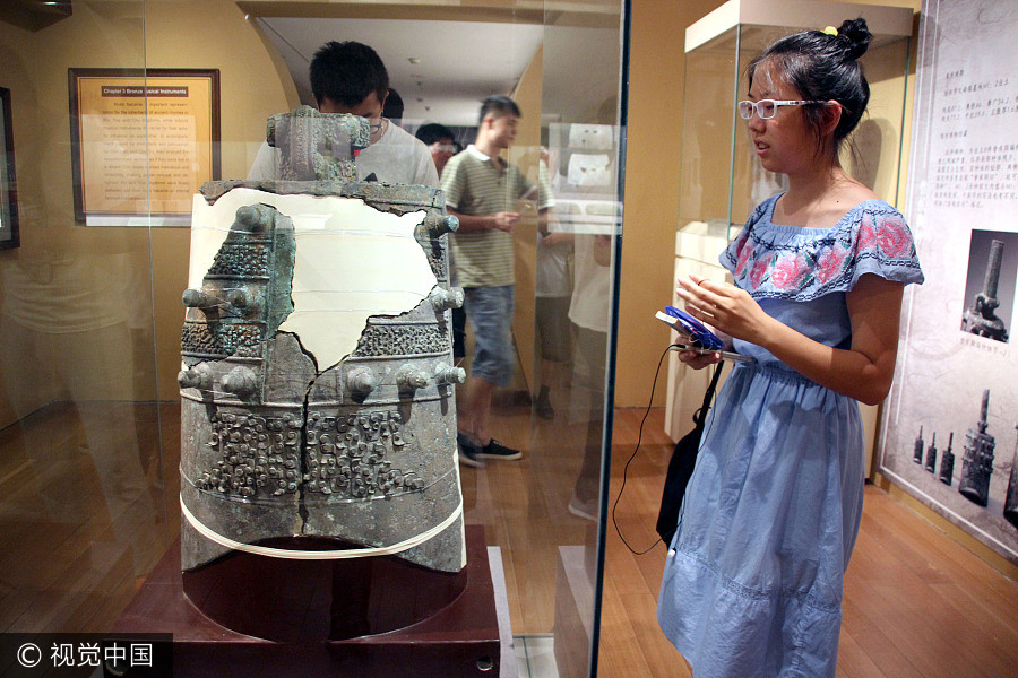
### What would you say the width of the striped polo shirt at 481,200 is?
A: 1.5 feet B: 3.4 feet C: 2.3 feet
A

### I'd like the real length of the striped polo shirt at 481,200, please.
A: 6.6 feet B: 3.7 feet C: 2.1 feet D: 1.2 feet
C

### Does a 4 feet opening suffice to grasp the framed text panel at 141,142 across its width?
A: Yes B: No
A

### How long is the man in striped polo shirt at 486,266, as best you can tell?
A: 3.4 feet B: 5.4 feet C: 8.6 feet D: 13.8 feet
B

### What's the range from the camera to the striped polo shirt at 481,200?
A: 14.8 feet B: 28.7 feet C: 7.7 feet
A

### Report the depth value at the framed text panel at 141,142.
A: 6.3 feet B: 13.8 feet C: 1.3 feet D: 2.9 feet
B

